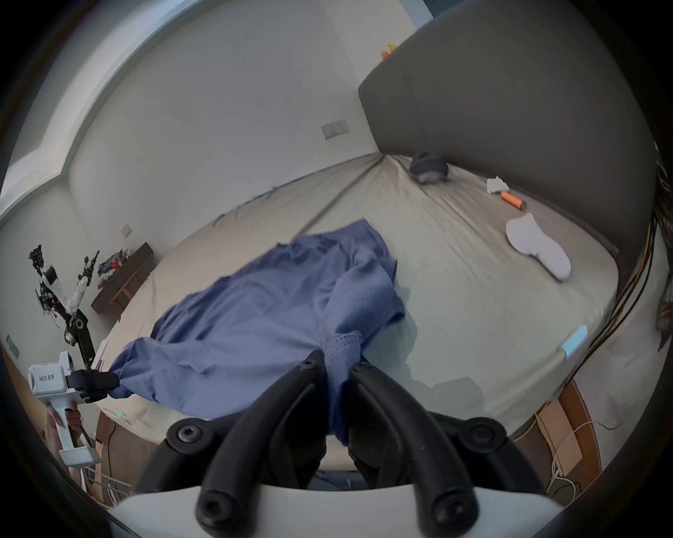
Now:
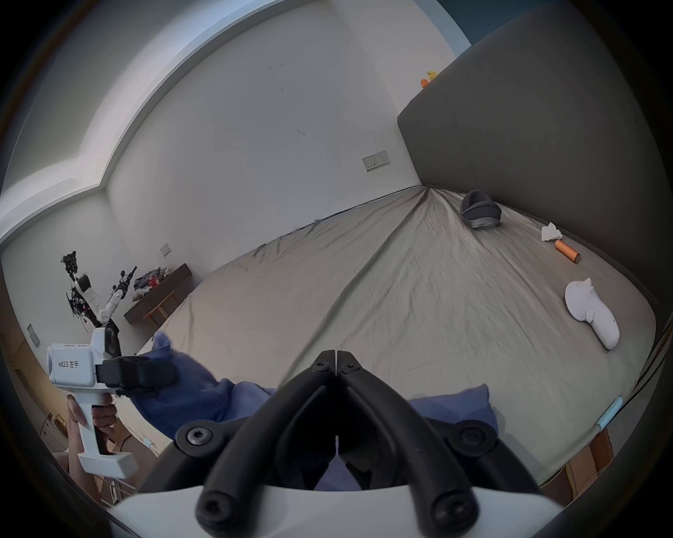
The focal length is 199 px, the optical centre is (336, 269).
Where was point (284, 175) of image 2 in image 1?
[242, 144]
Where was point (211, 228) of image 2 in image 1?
[170, 203]
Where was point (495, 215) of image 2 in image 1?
[441, 169]
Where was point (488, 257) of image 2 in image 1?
[430, 204]
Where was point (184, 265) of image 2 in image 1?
[145, 244]
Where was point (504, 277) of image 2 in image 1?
[445, 219]
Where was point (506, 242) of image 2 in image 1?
[451, 193]
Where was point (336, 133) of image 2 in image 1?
[295, 102]
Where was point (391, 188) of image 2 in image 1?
[348, 155]
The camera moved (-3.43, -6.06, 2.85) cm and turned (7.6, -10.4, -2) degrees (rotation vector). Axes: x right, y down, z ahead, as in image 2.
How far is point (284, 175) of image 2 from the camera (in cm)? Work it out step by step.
Match in image 1: (242, 144)
Lens distortion: too large to triangulate
Estimated depth ≈ 130.5 cm
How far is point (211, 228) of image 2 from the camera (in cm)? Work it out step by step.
Match in image 1: (170, 203)
Lens distortion: too large to triangulate
Estimated depth ≈ 151.7 cm
